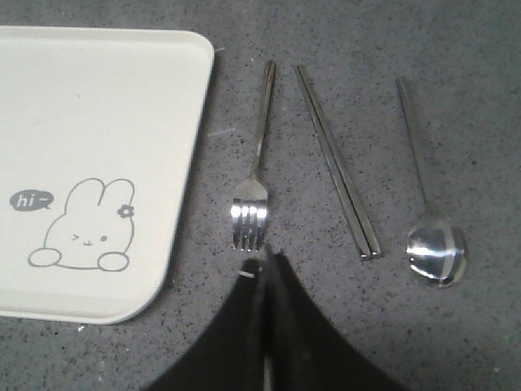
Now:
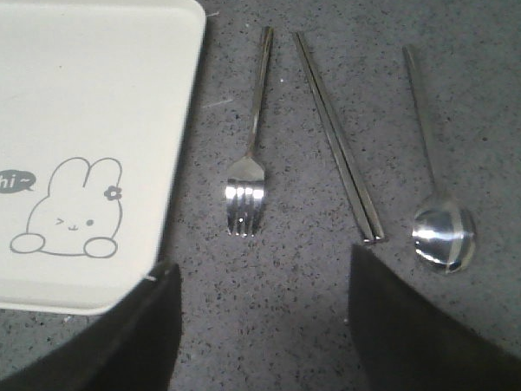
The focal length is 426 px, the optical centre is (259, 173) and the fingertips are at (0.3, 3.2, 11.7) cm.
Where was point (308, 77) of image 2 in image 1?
[308, 106]
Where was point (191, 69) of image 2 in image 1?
[199, 99]
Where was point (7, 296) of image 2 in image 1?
[25, 306]
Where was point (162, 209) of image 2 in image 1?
[172, 226]
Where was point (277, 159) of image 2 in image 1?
[280, 180]
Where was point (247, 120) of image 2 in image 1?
[251, 145]
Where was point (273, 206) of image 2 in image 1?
[276, 224]
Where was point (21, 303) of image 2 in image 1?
[38, 312]
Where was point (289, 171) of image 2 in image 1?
[291, 191]
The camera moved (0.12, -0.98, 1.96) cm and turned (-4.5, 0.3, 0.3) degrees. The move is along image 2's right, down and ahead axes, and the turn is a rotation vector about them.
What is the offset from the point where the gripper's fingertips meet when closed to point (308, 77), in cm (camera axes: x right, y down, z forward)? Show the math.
Match in image 1: (308, 106)
Lens distortion: small
Corrected for the turn = (308, 106) rotated by (4.5, -0.3, -0.3) degrees = (306, 71)
Shift in y = 71 - 77 = -6 px, too small to triangulate
Estimated depth: about 32.6 cm
Right of the camera = (x - centre x) * depth / focal length = (308 - 259) * 32.6 / 426 = 3.7 cm
Down from the camera = (y - centre y) * depth / focal length = (77 - 173) * 32.6 / 426 = -7.3 cm
Offset = (right, down, depth) - fingertips = (3.7, -7.3, 32.6) - (0.3, 3.2, 11.7) = (3.4, -10.5, 20.9) cm
Between the fingers? no
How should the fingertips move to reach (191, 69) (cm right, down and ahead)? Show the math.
Match in image 1: (199, 99)
Lens distortion: small
Corrected for the turn = (199, 99) rotated by (4.5, -0.3, -0.3) degrees = (195, 64)
Shift in y = 64 - 69 = -5 px, too small to triangulate
Estimated depth: about 32.2 cm
Right of the camera = (x - centre x) * depth / focal length = (191 - 259) * 32.2 / 426 = -5.1 cm
Down from the camera = (y - centre y) * depth / focal length = (69 - 173) * 32.2 / 426 = -7.9 cm
Offset = (right, down, depth) - fingertips = (-5.1, -7.9, 32.2) - (0.3, 3.2, 11.7) = (-5.4, -11.1, 20.5) cm
Between the fingers? no
